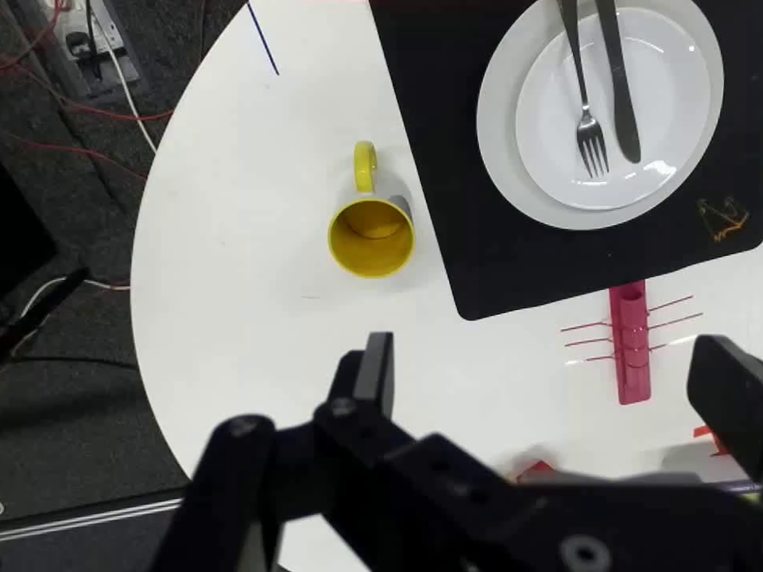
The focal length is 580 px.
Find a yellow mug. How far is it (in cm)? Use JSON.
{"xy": [372, 237], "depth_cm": 60.5}
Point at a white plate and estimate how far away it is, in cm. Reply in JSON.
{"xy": [534, 28], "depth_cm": 51.4}
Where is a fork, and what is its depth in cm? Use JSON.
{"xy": [587, 129], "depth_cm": 56.5}
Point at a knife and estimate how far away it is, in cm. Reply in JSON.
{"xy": [626, 132], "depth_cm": 56.5}
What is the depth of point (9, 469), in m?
1.896
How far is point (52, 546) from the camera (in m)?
1.993
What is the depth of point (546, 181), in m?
0.578
